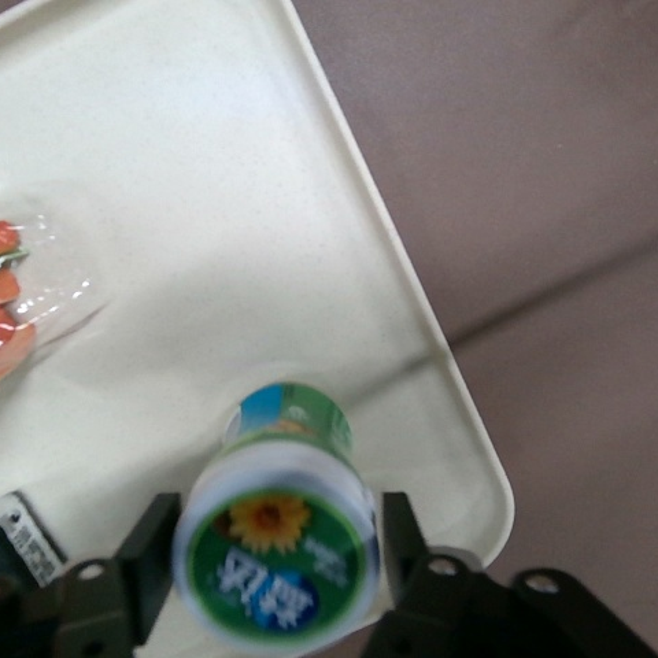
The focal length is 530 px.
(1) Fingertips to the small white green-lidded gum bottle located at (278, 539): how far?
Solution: I estimate 0.022 m.
